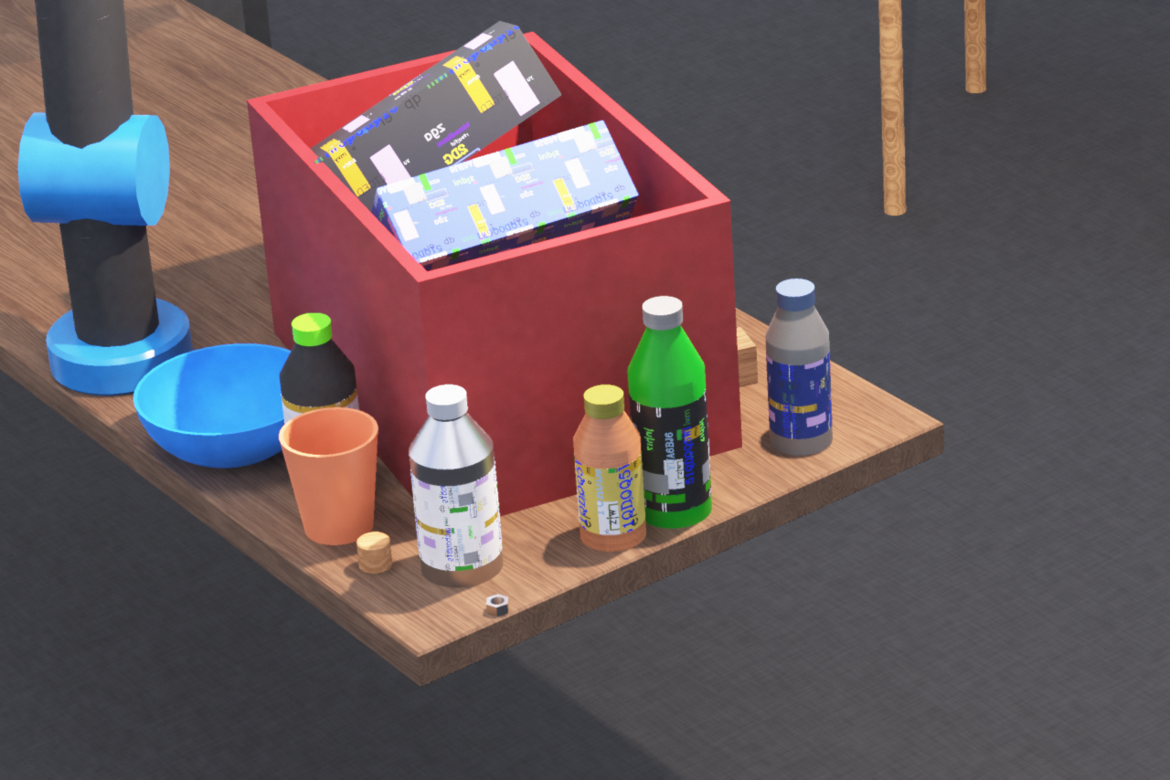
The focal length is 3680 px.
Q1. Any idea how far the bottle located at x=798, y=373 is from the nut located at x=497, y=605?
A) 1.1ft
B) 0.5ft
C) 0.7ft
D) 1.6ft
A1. A

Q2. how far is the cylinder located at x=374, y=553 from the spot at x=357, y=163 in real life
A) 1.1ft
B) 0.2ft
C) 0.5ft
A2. A

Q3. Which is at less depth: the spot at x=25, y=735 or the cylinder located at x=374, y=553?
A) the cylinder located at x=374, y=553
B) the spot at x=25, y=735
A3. A

